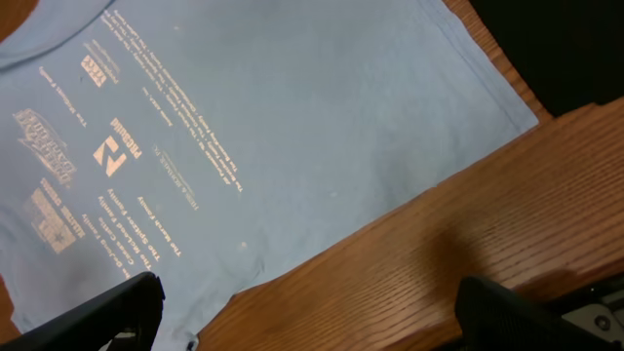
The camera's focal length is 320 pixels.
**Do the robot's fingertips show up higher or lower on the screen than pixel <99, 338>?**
higher

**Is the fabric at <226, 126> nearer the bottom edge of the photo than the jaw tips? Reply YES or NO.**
NO

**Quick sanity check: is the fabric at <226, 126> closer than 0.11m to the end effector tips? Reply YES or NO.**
NO

